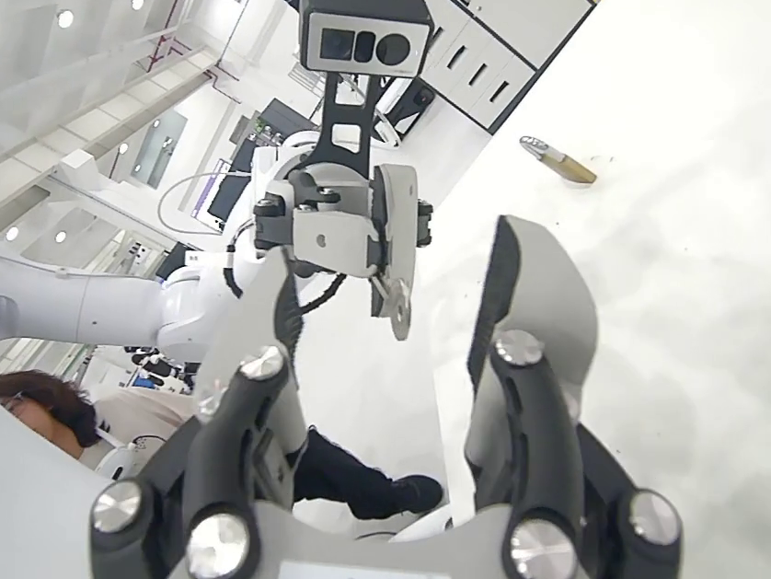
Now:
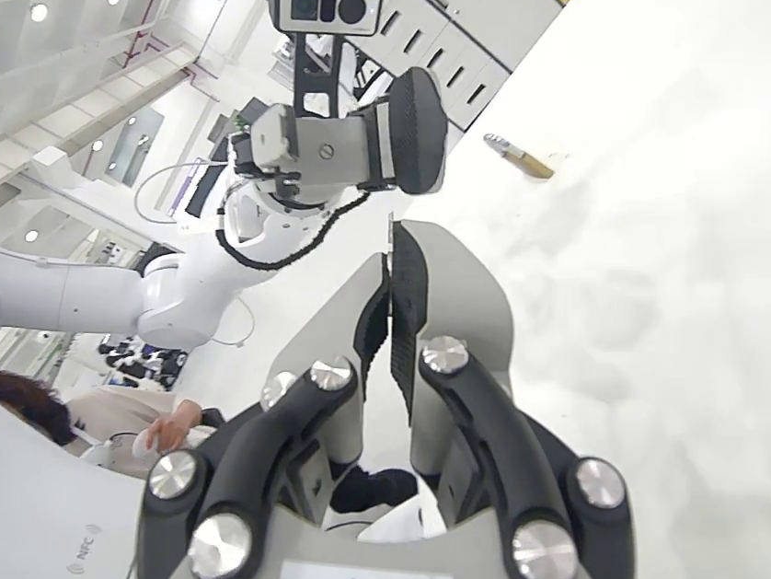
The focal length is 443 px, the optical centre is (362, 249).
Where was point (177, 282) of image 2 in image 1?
[197, 295]
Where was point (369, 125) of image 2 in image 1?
moved
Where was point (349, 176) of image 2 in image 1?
moved
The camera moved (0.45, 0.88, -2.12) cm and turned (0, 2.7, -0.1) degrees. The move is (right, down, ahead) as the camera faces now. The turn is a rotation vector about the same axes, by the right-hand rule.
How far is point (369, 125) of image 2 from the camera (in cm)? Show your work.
Match in image 1: it moved, so can't triangulate
Depth by eye ≈ 32.9 cm
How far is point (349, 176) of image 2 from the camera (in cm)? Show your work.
Match in image 1: it moved, so can't triangulate
Depth by eye ≈ 34.4 cm
